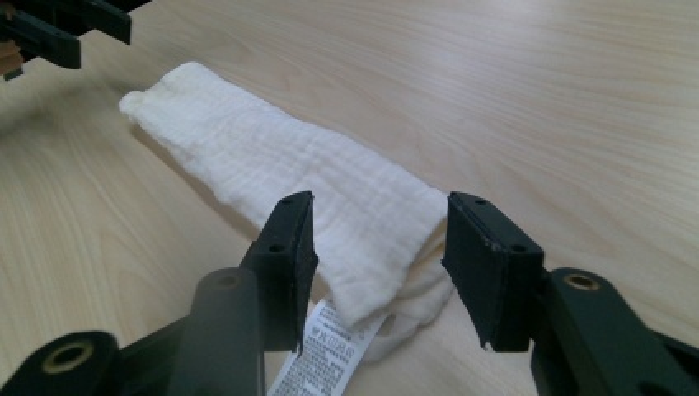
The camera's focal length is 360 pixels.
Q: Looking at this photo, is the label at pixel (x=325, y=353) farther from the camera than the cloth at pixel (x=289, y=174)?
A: no
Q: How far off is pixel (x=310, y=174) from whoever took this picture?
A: 0.193 metres
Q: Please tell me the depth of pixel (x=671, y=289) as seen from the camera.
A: 0.143 metres
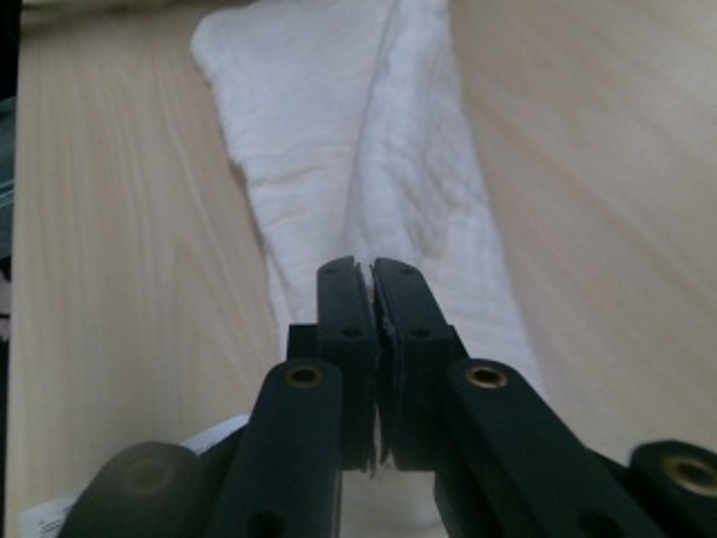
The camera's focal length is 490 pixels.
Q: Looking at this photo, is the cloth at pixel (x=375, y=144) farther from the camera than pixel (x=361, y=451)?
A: yes
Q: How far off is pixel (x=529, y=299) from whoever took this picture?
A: 0.164 metres
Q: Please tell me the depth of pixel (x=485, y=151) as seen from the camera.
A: 0.204 metres
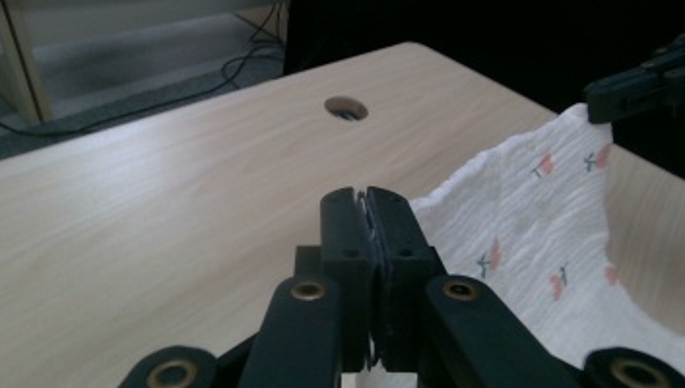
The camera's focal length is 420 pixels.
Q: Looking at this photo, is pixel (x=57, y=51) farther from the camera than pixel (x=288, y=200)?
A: yes
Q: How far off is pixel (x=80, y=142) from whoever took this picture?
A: 0.340 metres
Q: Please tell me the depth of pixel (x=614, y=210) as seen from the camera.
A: 0.428 metres
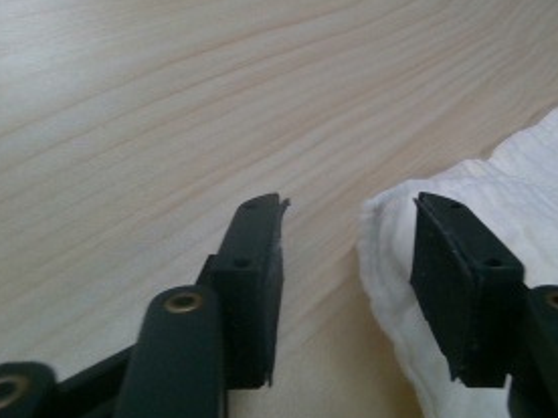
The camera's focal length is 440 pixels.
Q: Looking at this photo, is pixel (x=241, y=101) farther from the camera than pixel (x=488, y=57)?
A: no
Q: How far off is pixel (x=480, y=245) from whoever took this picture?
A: 0.076 metres
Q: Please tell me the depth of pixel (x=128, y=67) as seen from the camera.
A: 0.163 metres
